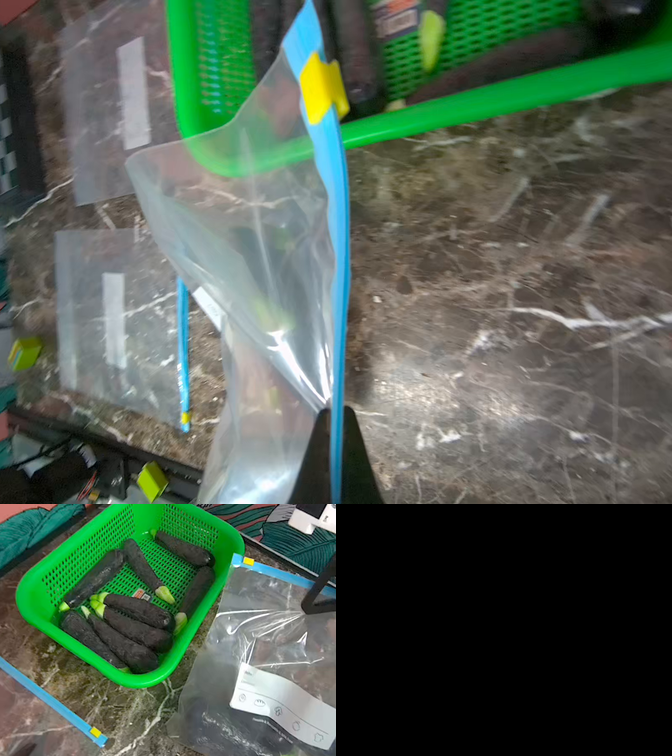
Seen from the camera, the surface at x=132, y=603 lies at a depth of 574 mm.
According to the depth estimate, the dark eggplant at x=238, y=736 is 470 mm from the camera.
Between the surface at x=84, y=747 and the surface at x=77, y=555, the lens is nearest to the surface at x=84, y=747.
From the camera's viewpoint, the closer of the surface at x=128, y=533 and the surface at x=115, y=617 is the surface at x=115, y=617.
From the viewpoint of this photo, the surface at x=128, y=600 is 579 mm away.
